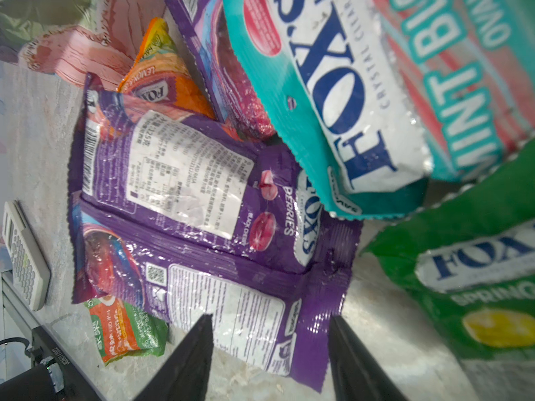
Query: If the teal packet seen at (368, 118) got shoved toward the green packet seen at (508, 258), would it move to the right from the camera's view?
Result: yes
Query: If the purple packet seen at (189, 255) and the teal packet seen at (368, 118) were packed into a tray keeping their left-to-right order from the photo, which end would the purple packet seen at (189, 255) go in, left or right?
Result: left
Query: Placing a thin print of this photo face down on a lightbox and looking down through the paper, which side would the green packet seen at (508, 258) appear on: right or left?
Result: left
Query: Printing this photo line by line beginning at the top, would the green packet seen at (508, 258) start printing earlier than the teal packet seen at (368, 118)?
Result: no
Query: Starting a slow downward pan at the top of the picture, which would a viewer see before the other: the purple packet seen at (189, 255) or the teal packet seen at (368, 118)?
Result: the teal packet
